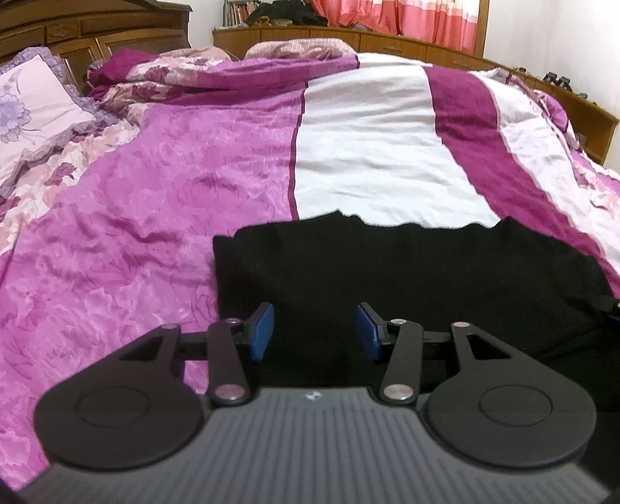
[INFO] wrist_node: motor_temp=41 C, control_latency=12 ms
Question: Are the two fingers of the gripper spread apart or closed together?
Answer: Spread apart

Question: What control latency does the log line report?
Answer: The log line reports a control latency of 12 ms.

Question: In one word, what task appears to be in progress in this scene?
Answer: Folding

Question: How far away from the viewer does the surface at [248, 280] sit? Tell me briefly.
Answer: It's roughly 21.2 centimetres from the lens.

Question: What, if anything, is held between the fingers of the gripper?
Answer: Nothing visible

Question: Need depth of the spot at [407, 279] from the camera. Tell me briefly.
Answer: About 25.1 centimetres.

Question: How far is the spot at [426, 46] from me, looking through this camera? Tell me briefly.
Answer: I'd say 180.9 centimetres.

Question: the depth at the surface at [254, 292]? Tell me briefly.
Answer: Looks like 20.6 centimetres.

